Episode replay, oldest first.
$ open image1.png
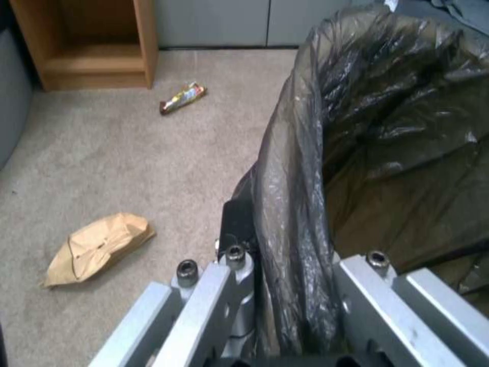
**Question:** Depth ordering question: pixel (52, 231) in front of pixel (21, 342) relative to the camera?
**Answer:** no

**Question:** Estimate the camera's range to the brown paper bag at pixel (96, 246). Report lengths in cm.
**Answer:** 52.4

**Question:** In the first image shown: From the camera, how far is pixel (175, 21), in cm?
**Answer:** 118.8

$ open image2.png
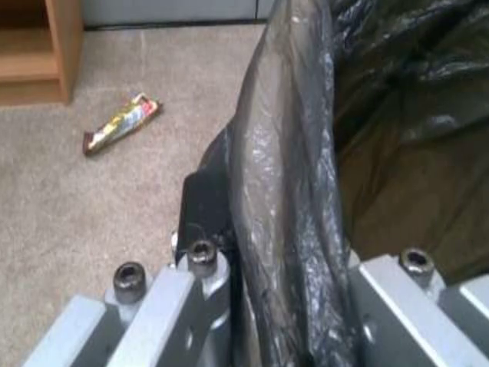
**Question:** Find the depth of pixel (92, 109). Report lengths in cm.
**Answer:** 89.2

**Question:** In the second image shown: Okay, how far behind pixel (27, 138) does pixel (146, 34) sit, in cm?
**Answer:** 31.8

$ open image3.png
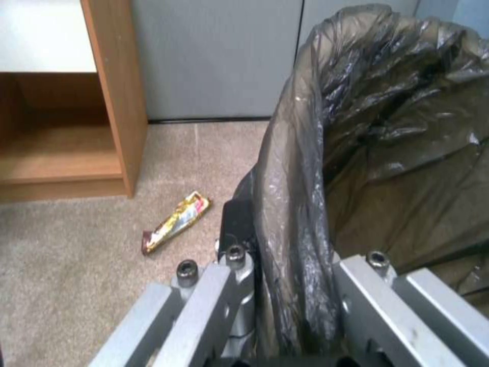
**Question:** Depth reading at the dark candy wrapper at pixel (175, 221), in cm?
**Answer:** 63.7

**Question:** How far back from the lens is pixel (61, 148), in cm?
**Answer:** 71.7

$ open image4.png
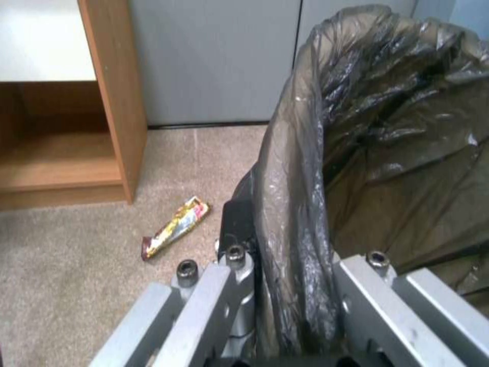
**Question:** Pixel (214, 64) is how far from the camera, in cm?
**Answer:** 85.8

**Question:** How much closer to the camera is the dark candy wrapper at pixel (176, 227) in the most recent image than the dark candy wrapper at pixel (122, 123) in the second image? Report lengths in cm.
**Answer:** 18.9

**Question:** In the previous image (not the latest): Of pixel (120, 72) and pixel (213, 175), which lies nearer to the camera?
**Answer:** pixel (120, 72)

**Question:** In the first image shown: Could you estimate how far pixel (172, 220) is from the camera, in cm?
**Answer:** 64.4

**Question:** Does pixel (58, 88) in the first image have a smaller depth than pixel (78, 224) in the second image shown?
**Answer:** no

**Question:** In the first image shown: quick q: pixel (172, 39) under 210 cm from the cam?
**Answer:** yes

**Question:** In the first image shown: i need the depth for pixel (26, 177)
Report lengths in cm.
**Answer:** 67.3

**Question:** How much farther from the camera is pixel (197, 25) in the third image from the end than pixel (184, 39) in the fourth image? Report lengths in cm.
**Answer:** 38.3

